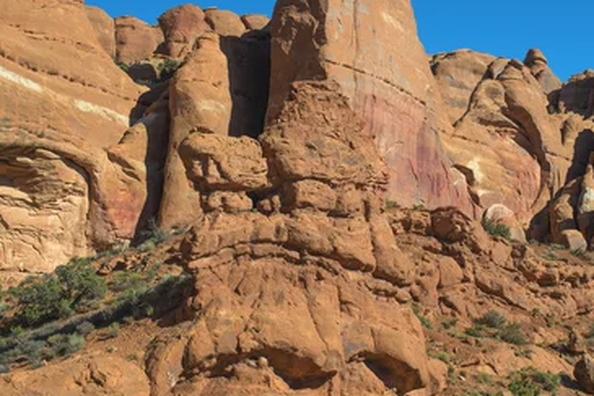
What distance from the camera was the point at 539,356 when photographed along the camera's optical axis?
2620cm

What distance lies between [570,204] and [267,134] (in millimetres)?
34815

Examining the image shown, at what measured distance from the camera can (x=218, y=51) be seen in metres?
43.5

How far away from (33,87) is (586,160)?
36.7 m

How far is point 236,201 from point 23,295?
1415cm

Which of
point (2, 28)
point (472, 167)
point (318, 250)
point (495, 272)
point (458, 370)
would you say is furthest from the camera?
point (472, 167)

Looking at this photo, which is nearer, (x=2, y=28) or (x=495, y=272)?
(x=495, y=272)

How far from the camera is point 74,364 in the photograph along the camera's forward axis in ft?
51.4

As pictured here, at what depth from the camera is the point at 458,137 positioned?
50378 millimetres

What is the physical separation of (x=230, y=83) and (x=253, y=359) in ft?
92.6

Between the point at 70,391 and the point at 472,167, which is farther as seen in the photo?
the point at 472,167

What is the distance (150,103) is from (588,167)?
2844 centimetres

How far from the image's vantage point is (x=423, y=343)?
19968 millimetres

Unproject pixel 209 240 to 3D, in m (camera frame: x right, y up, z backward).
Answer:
(-1.97, -0.95, -18.38)

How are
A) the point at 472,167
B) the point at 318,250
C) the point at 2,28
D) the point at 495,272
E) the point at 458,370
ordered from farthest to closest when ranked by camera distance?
the point at 472,167 → the point at 2,28 → the point at 495,272 → the point at 458,370 → the point at 318,250

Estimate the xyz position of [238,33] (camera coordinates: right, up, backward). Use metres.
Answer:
(-4.55, 12.85, -63.15)

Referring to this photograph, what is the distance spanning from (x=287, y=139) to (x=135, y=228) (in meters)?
20.5

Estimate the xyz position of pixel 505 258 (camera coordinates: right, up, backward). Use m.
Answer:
(8.46, -2.45, -32.18)

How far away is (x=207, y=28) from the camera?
6437cm

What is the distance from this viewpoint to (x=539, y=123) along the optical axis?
5437cm

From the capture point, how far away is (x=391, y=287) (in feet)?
65.2

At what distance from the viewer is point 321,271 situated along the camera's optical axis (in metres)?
18.5

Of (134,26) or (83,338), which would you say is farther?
(134,26)
